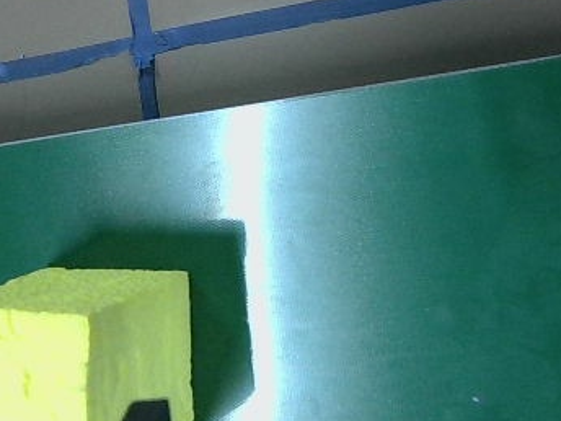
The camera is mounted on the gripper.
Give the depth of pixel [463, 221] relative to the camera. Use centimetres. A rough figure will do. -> 24 cm.
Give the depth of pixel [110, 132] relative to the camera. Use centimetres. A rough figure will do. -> 29 cm.
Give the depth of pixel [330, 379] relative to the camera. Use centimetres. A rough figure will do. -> 27 cm.
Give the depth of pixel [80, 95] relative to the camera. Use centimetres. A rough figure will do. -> 37 cm.
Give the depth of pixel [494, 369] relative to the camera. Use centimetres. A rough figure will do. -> 25 cm.
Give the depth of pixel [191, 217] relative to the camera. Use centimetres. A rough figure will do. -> 28 cm.
